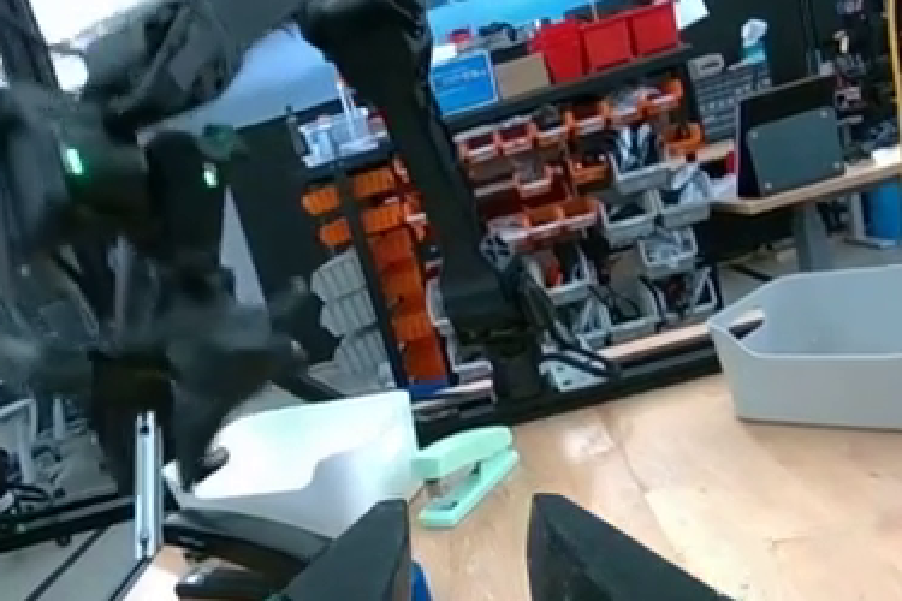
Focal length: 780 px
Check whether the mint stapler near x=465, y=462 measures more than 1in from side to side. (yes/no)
yes
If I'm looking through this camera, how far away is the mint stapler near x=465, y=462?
about 607mm
